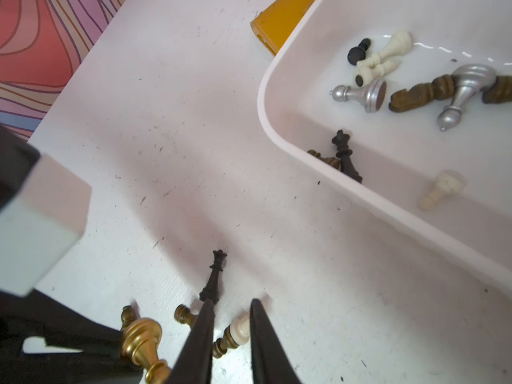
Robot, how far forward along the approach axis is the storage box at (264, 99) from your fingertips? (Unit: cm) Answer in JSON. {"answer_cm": 12}
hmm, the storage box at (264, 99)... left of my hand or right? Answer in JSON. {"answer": "right"}
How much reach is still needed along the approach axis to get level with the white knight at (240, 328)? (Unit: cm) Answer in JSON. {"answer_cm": 5}
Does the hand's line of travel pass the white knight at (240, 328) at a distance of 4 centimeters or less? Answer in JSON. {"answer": false}
